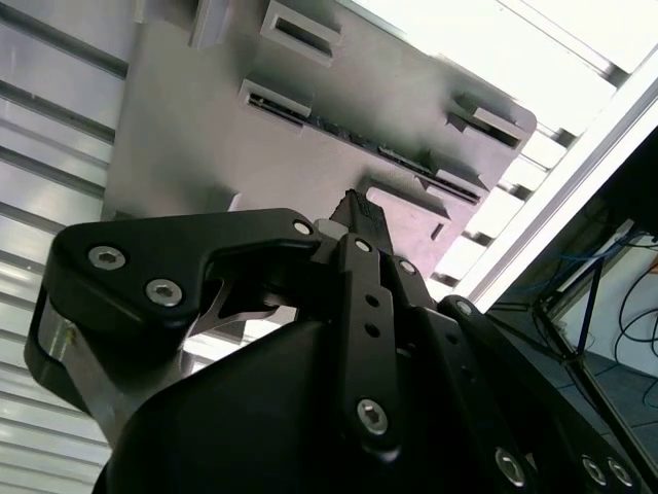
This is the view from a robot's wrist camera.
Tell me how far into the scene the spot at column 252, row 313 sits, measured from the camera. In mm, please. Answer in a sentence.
The spot at column 252, row 313 has a depth from the camera of 114 mm.
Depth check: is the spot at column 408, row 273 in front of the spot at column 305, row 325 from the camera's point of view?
no
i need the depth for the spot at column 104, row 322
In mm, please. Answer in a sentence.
The distance from the camera to the spot at column 104, row 322 is 72 mm.
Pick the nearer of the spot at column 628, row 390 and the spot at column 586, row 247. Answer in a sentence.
Of the spot at column 586, row 247 and the spot at column 628, row 390, the one nearer the lens is the spot at column 586, row 247.
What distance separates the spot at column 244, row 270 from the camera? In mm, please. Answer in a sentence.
The range from the camera to the spot at column 244, row 270 is 108 mm.
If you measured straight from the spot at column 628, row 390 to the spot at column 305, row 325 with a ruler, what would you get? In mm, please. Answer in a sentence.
The 3D distance between the spot at column 628, row 390 and the spot at column 305, row 325 comes to 2123 mm.
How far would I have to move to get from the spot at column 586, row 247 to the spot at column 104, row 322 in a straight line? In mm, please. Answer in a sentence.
The real-world distance between the spot at column 586, row 247 and the spot at column 104, row 322 is approximately 1497 mm.
